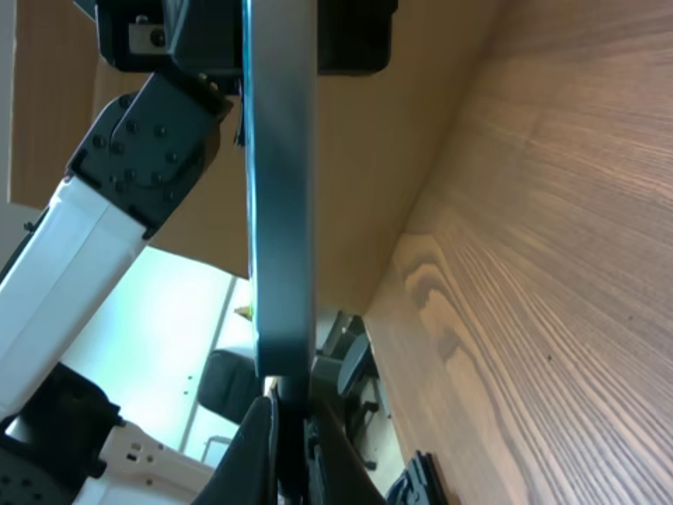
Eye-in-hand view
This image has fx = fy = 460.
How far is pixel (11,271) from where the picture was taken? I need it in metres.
0.242

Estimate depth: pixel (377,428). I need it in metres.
2.478

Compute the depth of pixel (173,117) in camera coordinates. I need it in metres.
0.220

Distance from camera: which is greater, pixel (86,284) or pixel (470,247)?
pixel (470,247)

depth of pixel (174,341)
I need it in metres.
2.709

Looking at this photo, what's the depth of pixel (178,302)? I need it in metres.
2.617

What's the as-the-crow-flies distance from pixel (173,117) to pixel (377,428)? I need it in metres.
2.494

